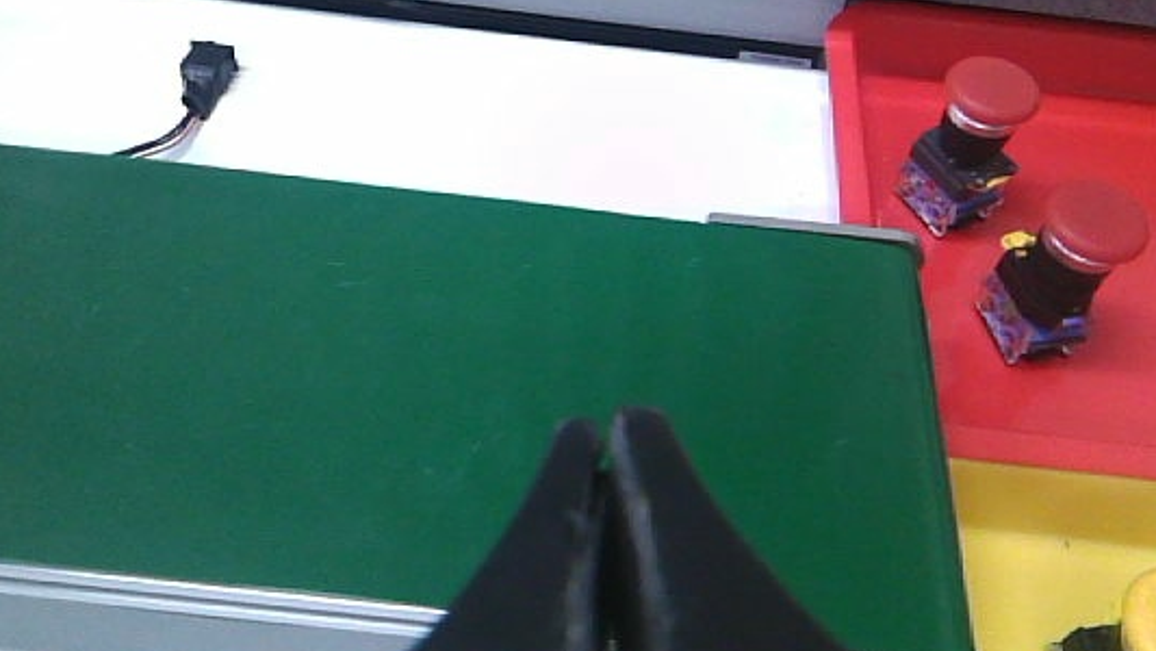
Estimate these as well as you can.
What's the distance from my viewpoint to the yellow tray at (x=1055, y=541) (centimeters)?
about 38.4cm
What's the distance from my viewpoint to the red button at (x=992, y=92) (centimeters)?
about 43.0cm
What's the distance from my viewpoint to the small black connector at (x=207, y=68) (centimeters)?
about 50.5cm
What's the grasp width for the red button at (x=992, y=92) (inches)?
about 1.4in
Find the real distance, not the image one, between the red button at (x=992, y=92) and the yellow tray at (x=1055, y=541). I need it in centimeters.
about 17.3cm
